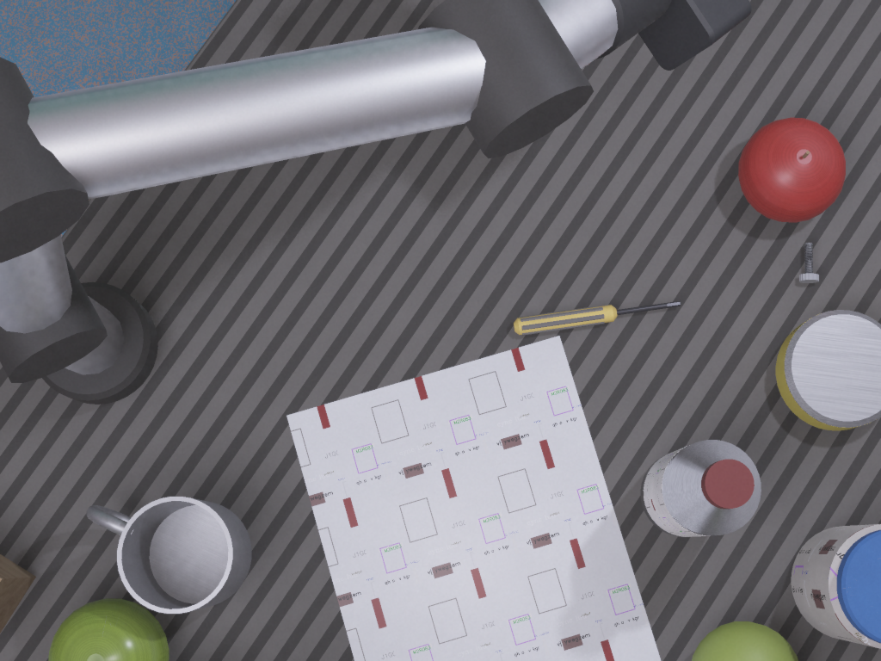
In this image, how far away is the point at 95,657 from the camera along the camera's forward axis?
35.31 inches

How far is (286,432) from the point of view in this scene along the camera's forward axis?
3.263ft

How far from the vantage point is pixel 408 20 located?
1.045 m

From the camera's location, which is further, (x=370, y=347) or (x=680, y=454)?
(x=370, y=347)

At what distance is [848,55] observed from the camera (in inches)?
40.92

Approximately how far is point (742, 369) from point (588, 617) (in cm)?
21.4

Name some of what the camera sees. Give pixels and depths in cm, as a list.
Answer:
- mug (179,552): 97.7 cm
- bottle (701,490): 84.2 cm

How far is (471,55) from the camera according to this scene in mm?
669

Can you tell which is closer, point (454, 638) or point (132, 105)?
point (132, 105)

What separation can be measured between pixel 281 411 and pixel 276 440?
21mm

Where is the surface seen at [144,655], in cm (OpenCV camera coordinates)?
(-19.8, 21.8, 90.8)

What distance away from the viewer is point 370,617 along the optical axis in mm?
973

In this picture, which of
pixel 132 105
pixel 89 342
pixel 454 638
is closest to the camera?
pixel 132 105

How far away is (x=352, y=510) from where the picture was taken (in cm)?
98.5

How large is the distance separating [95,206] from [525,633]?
17.72 inches

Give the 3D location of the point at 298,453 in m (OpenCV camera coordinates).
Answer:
(-0.104, 0.090, 0.992)

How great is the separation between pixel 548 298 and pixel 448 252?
0.082 metres

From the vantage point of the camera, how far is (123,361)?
0.968m
